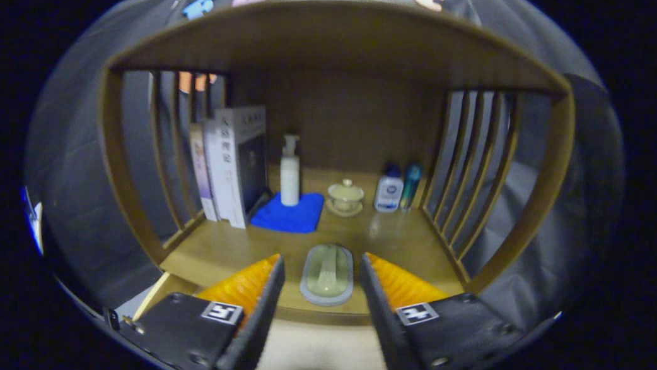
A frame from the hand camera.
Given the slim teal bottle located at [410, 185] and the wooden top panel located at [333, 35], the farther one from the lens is the slim teal bottle.
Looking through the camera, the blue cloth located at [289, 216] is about 16.9 in away.
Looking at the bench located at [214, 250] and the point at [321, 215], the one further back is the point at [321, 215].
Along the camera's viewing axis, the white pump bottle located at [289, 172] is 18.0 in out.
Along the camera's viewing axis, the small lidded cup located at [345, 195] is 17.5 in out.
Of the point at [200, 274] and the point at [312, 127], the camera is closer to the point at [200, 274].
